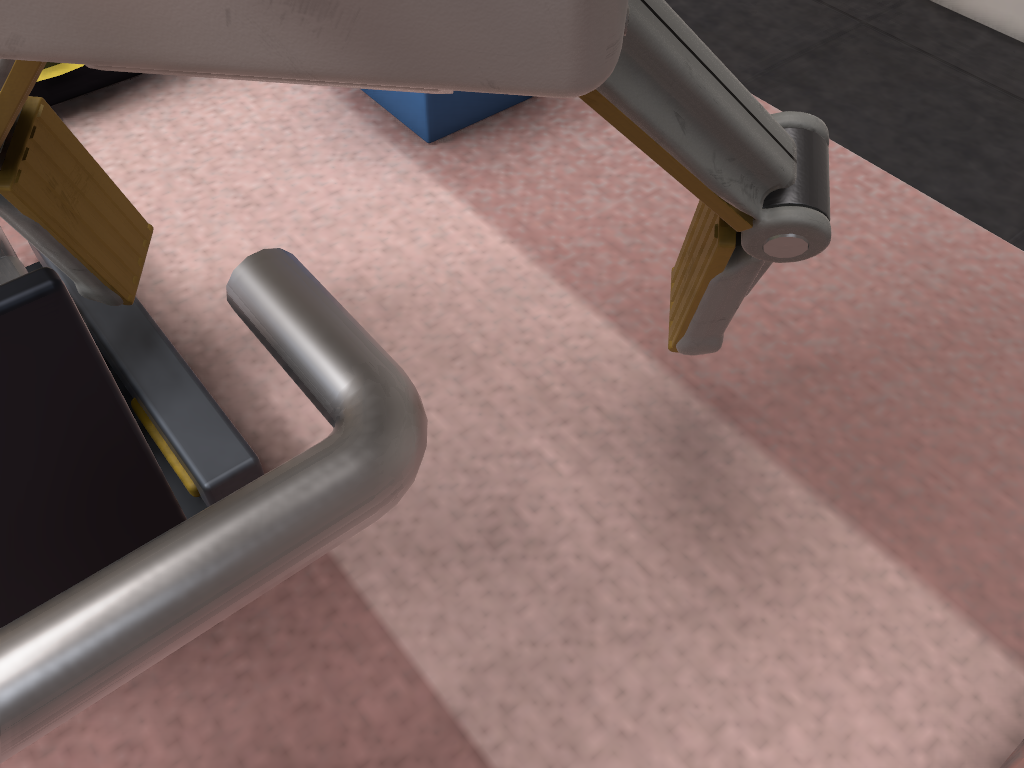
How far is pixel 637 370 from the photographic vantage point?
0.895 ft

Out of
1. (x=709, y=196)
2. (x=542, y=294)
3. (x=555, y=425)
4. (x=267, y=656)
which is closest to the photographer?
(x=709, y=196)

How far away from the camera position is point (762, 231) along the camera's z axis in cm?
16.9

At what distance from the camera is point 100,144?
34.3 centimetres

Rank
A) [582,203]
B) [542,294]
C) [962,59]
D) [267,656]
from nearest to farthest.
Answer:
1. [267,656]
2. [542,294]
3. [582,203]
4. [962,59]

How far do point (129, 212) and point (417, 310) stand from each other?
0.092 meters

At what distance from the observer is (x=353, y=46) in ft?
0.351

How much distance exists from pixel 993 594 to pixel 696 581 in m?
0.076

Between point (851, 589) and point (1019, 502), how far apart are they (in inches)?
2.34

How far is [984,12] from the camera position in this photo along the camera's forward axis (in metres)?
1.908

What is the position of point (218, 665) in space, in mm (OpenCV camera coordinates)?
(-70, 68, 211)

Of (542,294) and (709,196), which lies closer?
(709,196)

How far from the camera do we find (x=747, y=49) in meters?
1.846

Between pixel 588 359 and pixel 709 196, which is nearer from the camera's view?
pixel 709 196

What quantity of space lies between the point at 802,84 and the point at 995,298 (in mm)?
1630

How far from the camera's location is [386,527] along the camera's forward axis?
23.6 centimetres

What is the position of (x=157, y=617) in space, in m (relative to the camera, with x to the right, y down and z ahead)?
(-0.050, 0.033, 0.124)

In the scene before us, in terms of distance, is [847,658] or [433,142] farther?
[433,142]

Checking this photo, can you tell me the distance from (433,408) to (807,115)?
135mm

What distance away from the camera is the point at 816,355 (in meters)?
0.278

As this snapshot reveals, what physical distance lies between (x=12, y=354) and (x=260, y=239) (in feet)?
0.529

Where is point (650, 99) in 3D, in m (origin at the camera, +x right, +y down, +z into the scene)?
(0.023, -0.046, 0.143)

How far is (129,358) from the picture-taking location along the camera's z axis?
0.249m
